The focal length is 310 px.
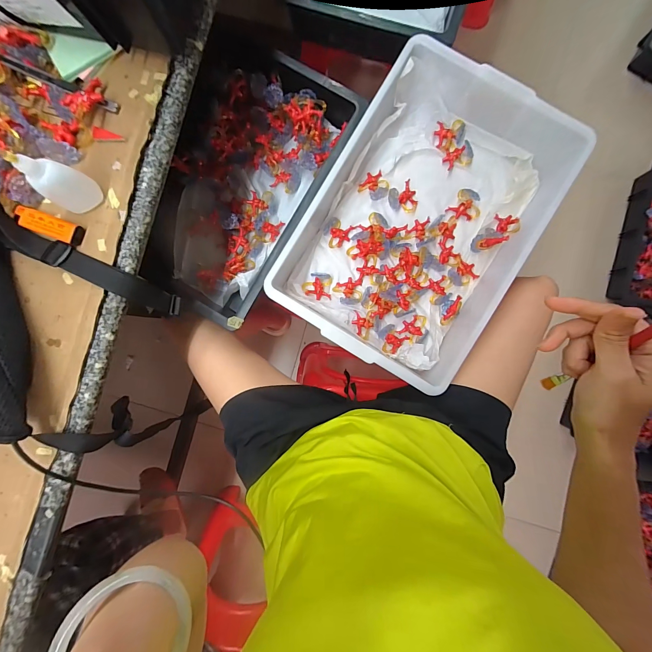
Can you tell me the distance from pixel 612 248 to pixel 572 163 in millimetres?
855

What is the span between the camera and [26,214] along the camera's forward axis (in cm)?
35.3

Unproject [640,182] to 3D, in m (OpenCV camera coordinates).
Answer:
(1.088, -0.498, 1.073)

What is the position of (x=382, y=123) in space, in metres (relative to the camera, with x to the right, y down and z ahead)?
(0.104, -0.373, 0.573)

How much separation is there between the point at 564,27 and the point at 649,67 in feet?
1.130

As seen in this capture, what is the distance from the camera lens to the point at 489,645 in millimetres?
169

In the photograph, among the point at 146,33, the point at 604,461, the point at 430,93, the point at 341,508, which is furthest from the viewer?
the point at 430,93

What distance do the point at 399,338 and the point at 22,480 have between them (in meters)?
0.572

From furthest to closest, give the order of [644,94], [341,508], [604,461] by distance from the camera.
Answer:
[644,94] → [341,508] → [604,461]

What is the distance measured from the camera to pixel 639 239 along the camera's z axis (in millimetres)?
1035

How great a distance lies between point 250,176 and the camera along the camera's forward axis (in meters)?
0.607

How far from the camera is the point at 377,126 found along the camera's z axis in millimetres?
572

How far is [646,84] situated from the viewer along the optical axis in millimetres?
1150

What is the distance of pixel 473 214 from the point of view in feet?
1.953

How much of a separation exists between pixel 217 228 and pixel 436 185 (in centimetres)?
43.7

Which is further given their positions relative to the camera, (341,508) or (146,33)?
(146,33)

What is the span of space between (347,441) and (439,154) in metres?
0.560

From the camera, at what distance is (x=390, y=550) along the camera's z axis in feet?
0.755

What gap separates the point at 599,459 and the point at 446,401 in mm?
255

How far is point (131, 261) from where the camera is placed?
0.375 metres

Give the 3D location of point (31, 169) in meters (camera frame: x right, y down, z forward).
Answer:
(-0.279, -0.148, 0.294)

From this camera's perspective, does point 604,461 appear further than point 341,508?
No
